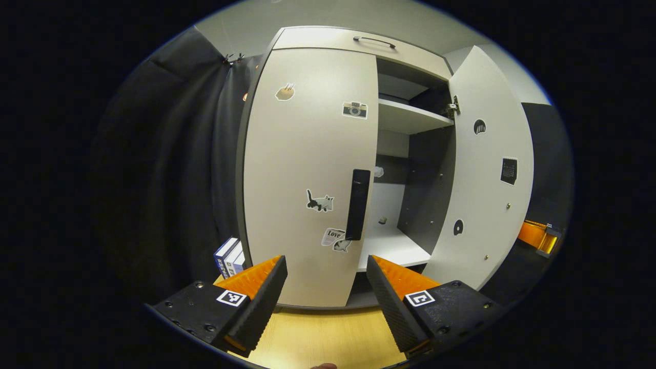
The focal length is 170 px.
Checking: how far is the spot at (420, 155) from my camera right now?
49.2 centimeters.
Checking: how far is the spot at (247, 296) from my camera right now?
6.3 centimeters.
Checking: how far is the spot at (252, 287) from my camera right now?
8.0 centimeters.
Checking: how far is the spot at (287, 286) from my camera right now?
34.6 centimeters.
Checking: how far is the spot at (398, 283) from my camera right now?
8.6 centimeters.
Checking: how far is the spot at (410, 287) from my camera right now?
7.8 centimeters.
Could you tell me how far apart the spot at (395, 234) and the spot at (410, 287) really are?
53.7 centimeters.
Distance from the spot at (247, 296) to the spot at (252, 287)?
1.8 centimeters.
